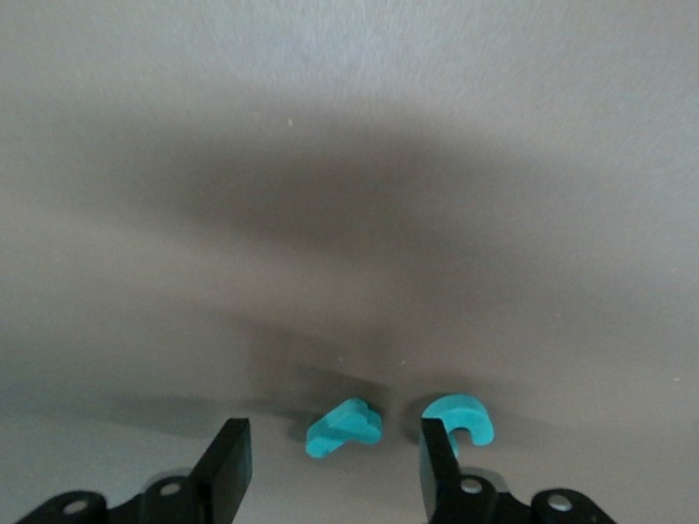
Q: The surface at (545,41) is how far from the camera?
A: 12.6 centimeters
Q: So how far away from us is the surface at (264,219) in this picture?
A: 14.2 centimeters
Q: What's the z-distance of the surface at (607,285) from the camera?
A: 15.2 centimeters
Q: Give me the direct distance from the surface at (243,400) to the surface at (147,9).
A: 12.2 centimeters
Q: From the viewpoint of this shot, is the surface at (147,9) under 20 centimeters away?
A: yes
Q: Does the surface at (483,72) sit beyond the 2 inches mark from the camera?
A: yes
